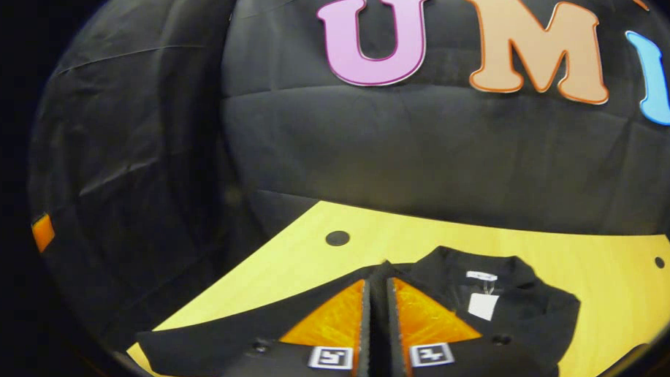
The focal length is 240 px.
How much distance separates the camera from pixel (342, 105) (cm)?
58.1
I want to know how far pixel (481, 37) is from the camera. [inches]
13.4
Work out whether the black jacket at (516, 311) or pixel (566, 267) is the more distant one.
pixel (566, 267)
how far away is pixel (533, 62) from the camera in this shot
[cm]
30.5
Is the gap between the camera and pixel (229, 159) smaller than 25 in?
No.
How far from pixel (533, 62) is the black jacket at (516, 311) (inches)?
21.3
